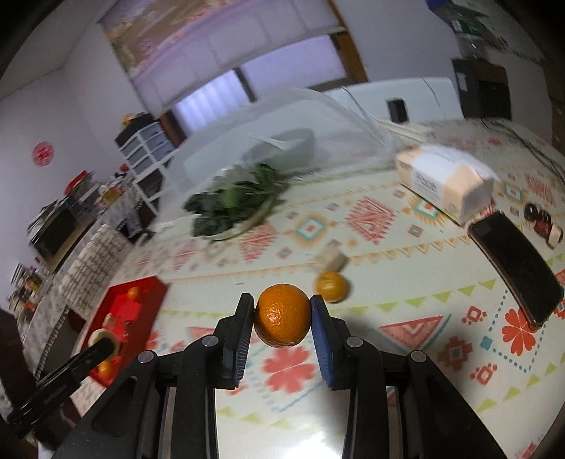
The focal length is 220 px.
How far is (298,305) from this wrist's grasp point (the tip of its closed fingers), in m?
0.02

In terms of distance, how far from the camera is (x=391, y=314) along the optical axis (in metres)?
0.18

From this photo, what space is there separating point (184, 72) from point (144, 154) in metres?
0.66

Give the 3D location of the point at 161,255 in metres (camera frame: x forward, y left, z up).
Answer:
(0.478, 0.288, -0.027)

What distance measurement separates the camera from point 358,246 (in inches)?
10.18

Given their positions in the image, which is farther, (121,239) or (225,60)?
(225,60)

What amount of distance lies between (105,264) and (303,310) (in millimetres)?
915

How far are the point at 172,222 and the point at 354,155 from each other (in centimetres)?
50.9

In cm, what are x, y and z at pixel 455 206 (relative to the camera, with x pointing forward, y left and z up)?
(19.2, -21.0, 4.5)

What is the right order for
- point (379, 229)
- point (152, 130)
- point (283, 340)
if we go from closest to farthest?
1. point (283, 340)
2. point (379, 229)
3. point (152, 130)

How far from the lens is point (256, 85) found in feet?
3.91

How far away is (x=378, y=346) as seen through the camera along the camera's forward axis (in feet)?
0.54

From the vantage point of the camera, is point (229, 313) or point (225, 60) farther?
point (225, 60)

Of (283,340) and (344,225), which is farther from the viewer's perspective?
(344,225)

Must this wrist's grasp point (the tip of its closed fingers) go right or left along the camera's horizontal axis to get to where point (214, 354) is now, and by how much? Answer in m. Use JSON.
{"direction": "left", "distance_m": 0.026}

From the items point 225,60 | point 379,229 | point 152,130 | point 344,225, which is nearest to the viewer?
point 379,229

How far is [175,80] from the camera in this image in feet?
3.47

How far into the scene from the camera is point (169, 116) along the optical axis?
1.37 m

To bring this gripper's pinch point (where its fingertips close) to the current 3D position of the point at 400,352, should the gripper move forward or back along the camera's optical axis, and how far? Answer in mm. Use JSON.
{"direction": "forward", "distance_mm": 21}

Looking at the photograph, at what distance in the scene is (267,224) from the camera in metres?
0.38

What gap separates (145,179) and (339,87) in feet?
5.06

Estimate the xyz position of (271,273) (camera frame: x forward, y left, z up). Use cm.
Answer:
(28.7, 1.0, -3.9)

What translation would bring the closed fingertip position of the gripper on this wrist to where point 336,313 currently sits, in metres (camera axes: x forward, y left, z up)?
(0.079, -0.058, -0.034)

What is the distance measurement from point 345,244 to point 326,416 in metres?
0.20

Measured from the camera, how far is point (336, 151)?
1.264 ft

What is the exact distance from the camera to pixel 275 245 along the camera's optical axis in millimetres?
327

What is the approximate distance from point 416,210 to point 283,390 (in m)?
0.28
